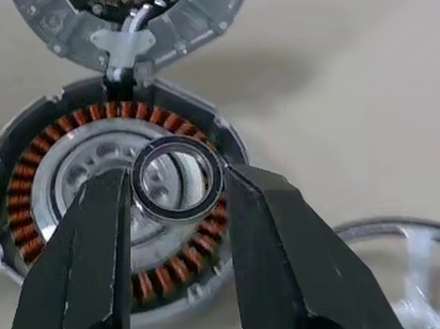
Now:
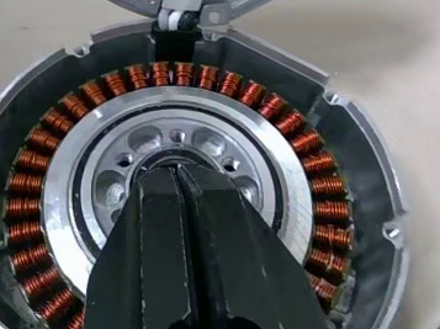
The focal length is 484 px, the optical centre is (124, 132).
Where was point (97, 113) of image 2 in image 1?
[67, 137]
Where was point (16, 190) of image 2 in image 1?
[14, 191]
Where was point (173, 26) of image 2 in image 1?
[116, 78]
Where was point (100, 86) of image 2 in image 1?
[69, 120]
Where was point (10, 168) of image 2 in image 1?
[10, 176]
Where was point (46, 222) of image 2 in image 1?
[33, 209]
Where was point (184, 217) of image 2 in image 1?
on the gripper
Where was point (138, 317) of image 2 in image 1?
on the gripper
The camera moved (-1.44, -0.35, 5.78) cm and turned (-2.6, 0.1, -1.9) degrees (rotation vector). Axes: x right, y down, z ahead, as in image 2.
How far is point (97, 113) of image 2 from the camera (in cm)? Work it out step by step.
In image 1: (67, 137)
Lens distortion: small
Without the rotation = (67, 137) rotated by (2.6, -0.1, 1.9) degrees = (66, 113)
Shift in x = 66 - 97 = -31 px
Pixels from centre = 66 - 124 = -58 px
Depth = (focal length * move right - pixels from centre * move ahead) / shift = (484 * (-1.44) - (-58) * 5.78) / (-31) = (-696.96 - (-335.24)) / (-31) = -361.72 / (-31) = 11.7 cm
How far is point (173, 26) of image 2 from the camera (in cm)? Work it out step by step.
In image 1: (116, 78)
Lens distortion: small
Without the rotation = (116, 78) rotated by (2.6, -0.1, 1.9) degrees = (117, 55)
Shift in x = 117 - 173 = -56 px
Pixels from centre = 117 - 124 = -7 px
Depth = (focal length * move right - pixels from centre * move ahead) / shift = (484 * (-1.44) - (-7) * 5.78) / (-56) = (-696.96 - (-40.46)) / (-56) = -656.5 / (-56) = 11.7 cm
